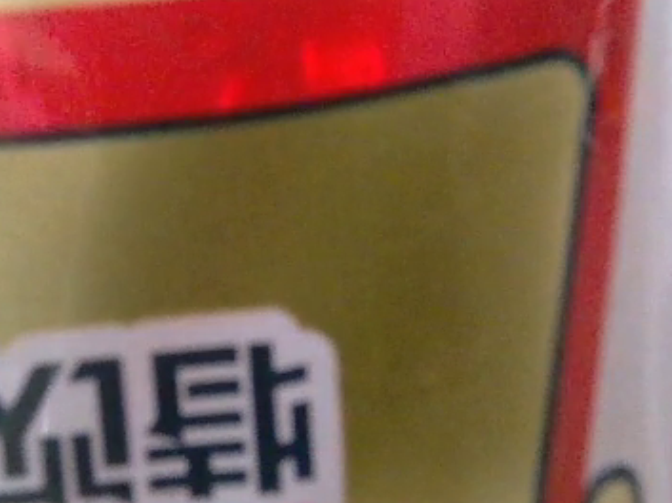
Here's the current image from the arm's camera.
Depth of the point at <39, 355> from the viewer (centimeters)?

5.2 centimeters.

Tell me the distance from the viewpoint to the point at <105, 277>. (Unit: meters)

0.053 meters.

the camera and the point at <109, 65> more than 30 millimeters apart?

Yes.

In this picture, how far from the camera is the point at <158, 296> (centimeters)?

5.3 centimeters.

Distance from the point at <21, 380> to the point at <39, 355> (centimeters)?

0.2 centimeters.

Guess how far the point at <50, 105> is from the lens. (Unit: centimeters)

5.1 centimeters.

